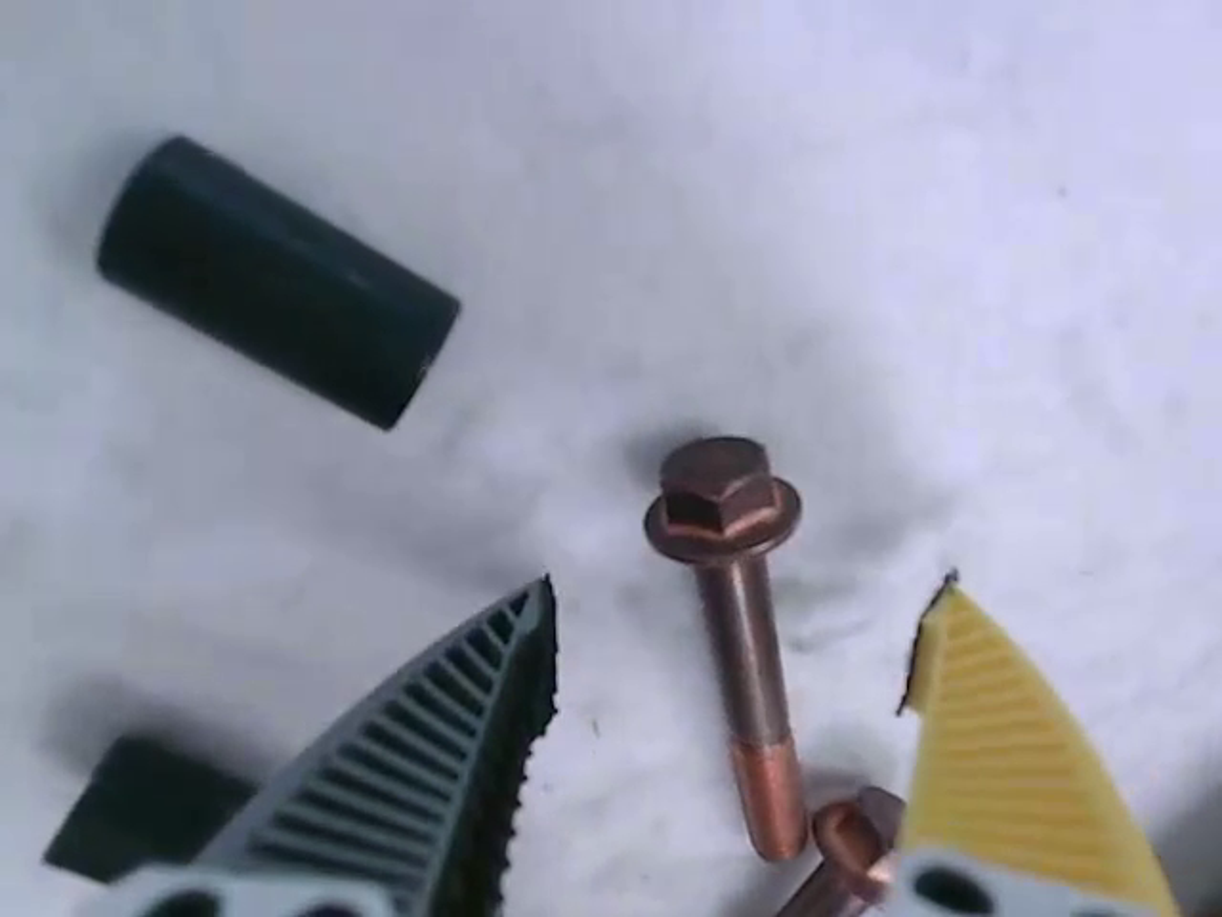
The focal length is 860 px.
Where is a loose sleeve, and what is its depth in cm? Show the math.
Pixel: (277, 281)
Edges: (236, 349), (312, 212)
Apparent span = √((312 - 236)² + (349 - 212)²) = 157 px
True span ≈ 2.0 cm
Distance from the camera = focal length × true span / apparent span = 860 × 2.0 / 157 = 11.0 cm
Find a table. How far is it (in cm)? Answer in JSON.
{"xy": [993, 230], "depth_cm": 12.2}
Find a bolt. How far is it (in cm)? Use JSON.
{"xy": [726, 518], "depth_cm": 11.8}
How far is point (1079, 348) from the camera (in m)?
0.129
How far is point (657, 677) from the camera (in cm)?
14.4
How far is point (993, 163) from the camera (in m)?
0.119
